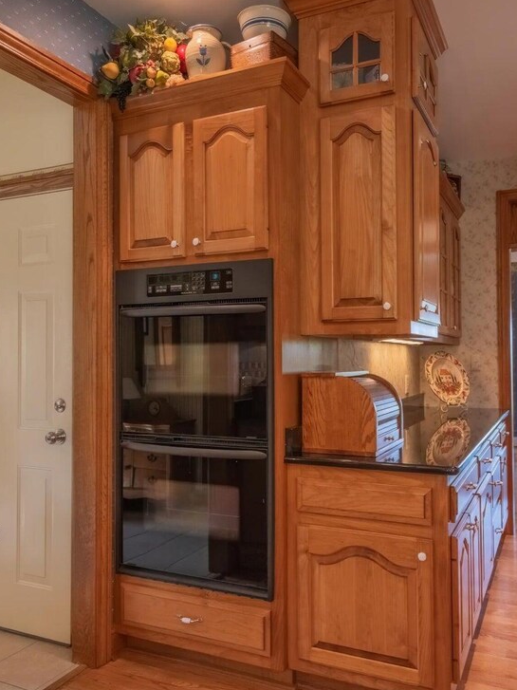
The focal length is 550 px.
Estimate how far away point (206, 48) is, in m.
2.23
